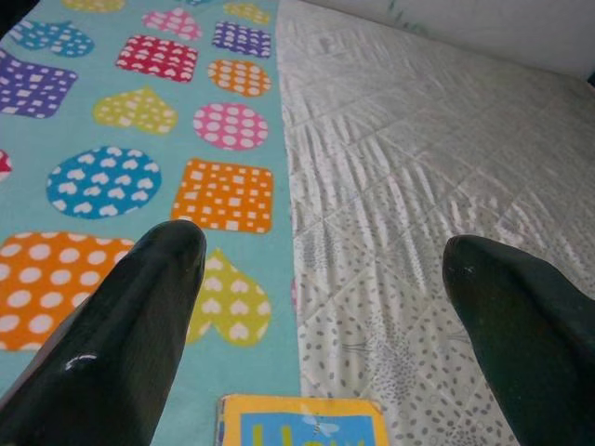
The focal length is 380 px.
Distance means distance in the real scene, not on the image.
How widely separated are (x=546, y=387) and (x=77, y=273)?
0.431 metres

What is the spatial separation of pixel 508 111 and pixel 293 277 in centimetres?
87.6

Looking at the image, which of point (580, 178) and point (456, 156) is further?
point (580, 178)

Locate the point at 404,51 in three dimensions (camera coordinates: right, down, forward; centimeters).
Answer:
(29.9, -50.3, 110.2)

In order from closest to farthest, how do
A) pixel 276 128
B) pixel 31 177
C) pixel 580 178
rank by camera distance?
pixel 31 177, pixel 276 128, pixel 580 178

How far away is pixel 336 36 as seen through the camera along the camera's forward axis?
1022 mm

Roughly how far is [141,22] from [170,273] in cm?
85.1

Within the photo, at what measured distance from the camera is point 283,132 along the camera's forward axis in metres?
0.661

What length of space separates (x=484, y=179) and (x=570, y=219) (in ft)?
0.600

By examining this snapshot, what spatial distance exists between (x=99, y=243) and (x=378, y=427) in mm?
354

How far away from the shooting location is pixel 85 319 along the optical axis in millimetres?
61

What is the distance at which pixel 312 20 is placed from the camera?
3.438 feet

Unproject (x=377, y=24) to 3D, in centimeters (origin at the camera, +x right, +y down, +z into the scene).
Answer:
(23.8, -62.9, 119.1)

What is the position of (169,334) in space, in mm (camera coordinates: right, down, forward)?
(-27, 23, 78)

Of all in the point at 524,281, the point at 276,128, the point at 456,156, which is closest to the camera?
the point at 524,281

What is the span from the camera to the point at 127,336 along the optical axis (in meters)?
0.060

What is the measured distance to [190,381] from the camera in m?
0.348

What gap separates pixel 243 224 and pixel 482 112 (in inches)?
30.22

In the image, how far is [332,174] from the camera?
0.620 m

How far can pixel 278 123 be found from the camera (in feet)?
2.220

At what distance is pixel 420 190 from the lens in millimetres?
656

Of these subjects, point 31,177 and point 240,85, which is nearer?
point 31,177
